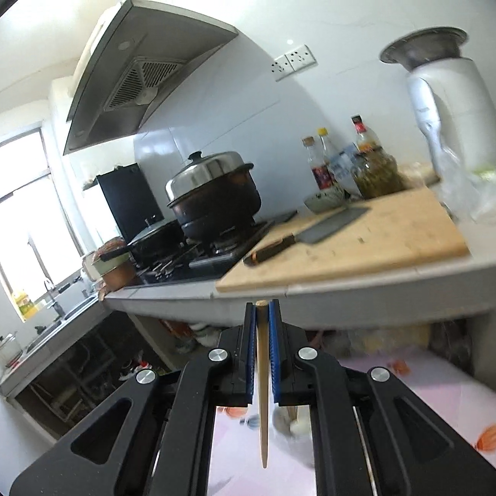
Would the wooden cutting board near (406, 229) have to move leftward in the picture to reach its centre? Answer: yes
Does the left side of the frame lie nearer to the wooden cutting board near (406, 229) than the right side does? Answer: no
